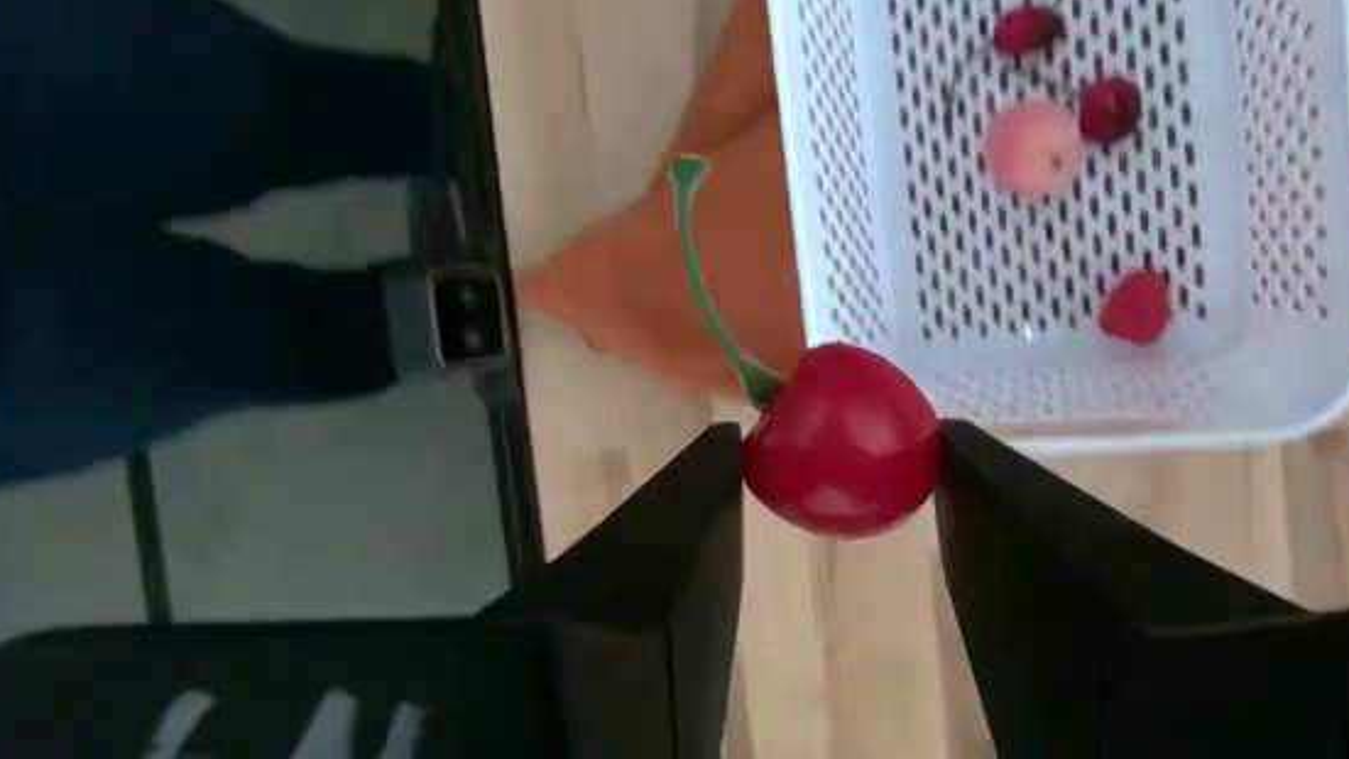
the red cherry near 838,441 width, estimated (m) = 0.023
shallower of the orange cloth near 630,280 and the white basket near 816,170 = white basket
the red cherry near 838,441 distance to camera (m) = 0.098
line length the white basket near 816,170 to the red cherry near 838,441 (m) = 0.172
